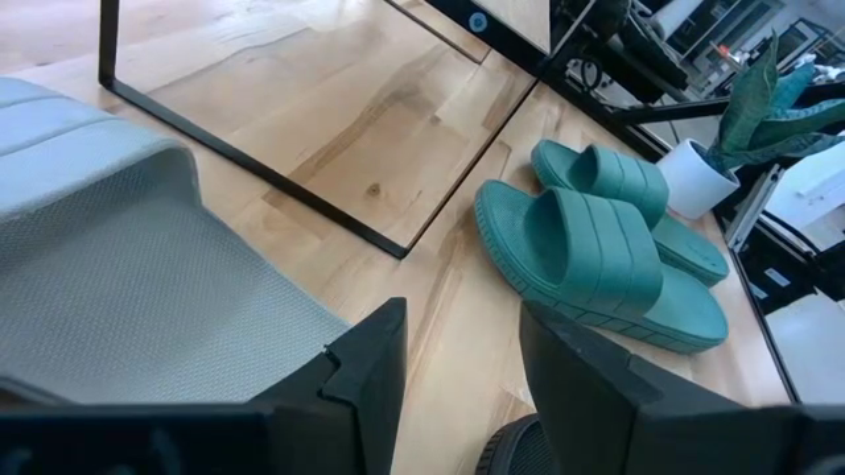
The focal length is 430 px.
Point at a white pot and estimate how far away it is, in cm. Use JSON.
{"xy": [700, 186], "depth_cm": 57.2}
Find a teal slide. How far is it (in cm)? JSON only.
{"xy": [568, 238], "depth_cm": 28.8}
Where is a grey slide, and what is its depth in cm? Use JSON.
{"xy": [153, 316], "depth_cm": 16.0}
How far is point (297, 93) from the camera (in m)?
0.30
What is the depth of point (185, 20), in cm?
29.1
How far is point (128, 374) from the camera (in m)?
0.15
